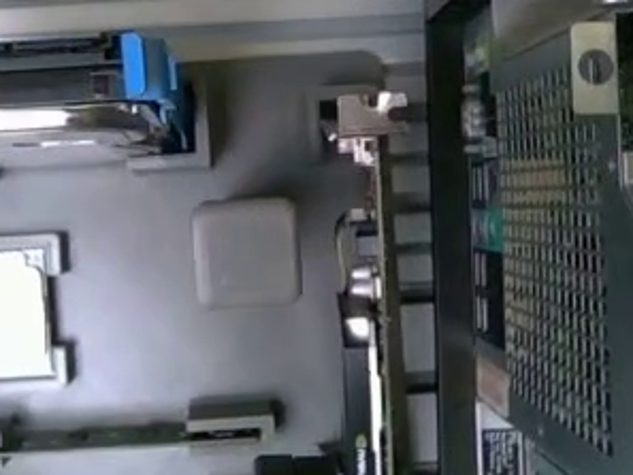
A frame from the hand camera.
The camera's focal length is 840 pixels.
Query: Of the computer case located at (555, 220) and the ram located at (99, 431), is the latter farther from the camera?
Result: Yes
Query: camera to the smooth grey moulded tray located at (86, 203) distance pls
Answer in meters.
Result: 0.354 meters
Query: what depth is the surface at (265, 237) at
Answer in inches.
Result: 8.9 inches
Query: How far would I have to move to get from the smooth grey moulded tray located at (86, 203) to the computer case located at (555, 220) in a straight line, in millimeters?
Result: 192 millimeters
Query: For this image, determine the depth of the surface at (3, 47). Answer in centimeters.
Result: 20.7 centimeters
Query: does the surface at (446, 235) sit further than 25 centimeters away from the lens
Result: Yes
